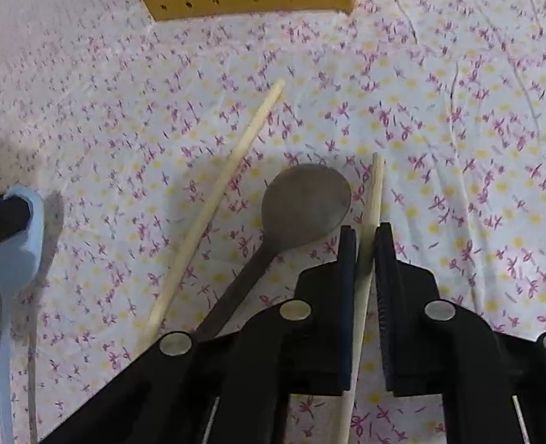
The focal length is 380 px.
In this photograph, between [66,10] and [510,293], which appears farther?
[66,10]

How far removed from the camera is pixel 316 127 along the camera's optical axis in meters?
0.172

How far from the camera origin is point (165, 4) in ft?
0.747

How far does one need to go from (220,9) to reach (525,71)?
189 millimetres

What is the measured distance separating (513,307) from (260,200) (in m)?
0.112

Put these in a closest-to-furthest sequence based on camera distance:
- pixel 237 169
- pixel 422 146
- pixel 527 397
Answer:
pixel 527 397, pixel 422 146, pixel 237 169

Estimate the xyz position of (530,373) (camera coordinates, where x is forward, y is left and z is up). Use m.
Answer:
(0.062, -0.050, -0.035)

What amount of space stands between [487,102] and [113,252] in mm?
195

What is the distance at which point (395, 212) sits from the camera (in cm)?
14.8

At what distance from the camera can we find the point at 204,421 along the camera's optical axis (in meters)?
0.074

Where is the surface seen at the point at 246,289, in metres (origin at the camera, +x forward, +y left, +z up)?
(0.156, 0.011, -0.028)

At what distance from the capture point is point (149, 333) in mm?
161

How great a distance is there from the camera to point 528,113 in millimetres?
141

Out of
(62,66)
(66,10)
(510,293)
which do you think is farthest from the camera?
(66,10)

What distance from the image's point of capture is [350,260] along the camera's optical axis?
0.346 ft

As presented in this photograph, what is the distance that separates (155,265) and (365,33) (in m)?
0.161

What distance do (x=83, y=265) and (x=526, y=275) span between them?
0.205 metres

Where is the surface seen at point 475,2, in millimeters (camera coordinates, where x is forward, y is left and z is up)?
(170, -113, 124)

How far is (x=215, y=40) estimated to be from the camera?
21.5 cm

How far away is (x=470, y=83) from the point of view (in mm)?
155

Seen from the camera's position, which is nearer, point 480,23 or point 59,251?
point 480,23

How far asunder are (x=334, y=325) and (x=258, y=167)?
0.342ft
